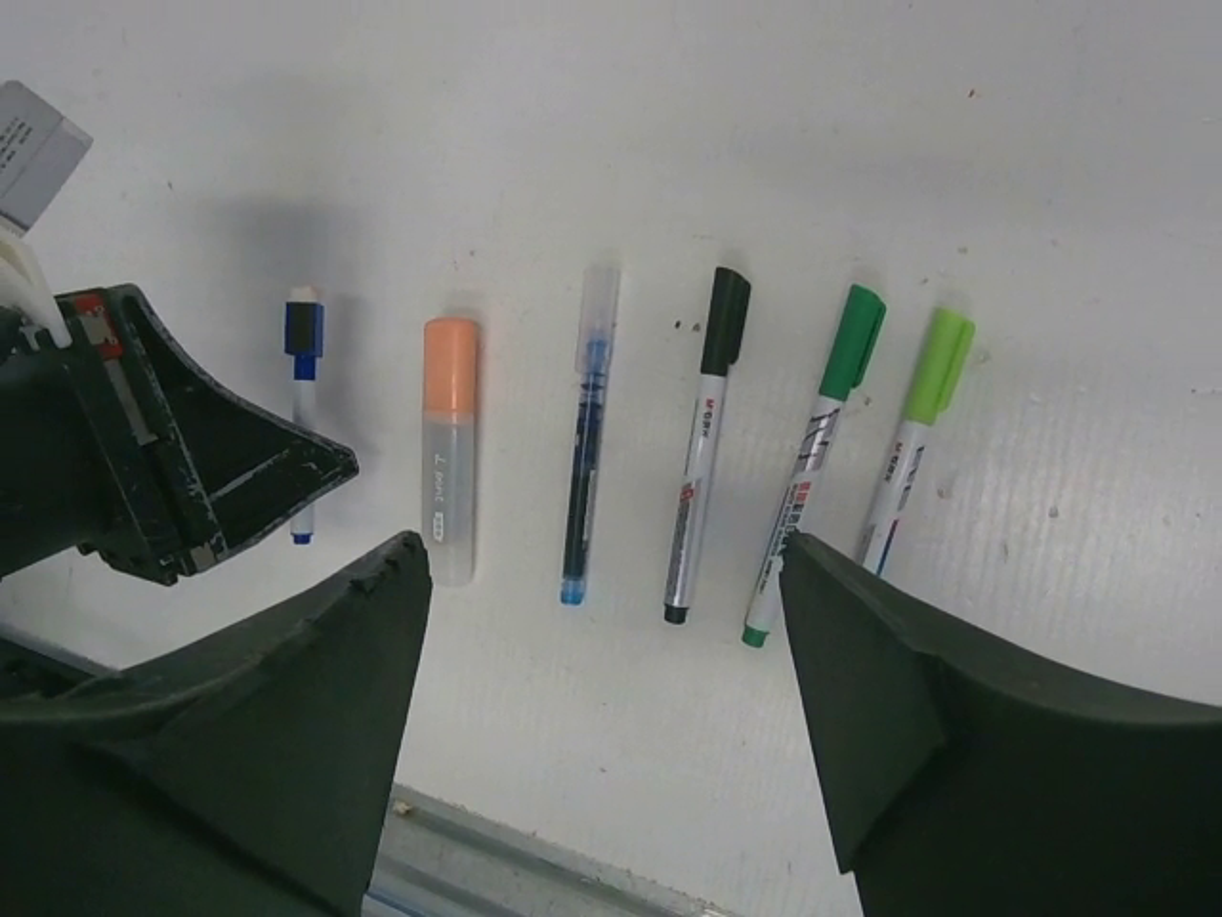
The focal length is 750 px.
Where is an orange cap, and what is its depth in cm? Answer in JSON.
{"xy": [451, 339], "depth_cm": 31.8}
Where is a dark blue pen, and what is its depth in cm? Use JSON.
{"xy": [600, 295], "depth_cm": 31.2}
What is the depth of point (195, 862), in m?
0.07
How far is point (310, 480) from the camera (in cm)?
30.8
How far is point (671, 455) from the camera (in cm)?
30.5
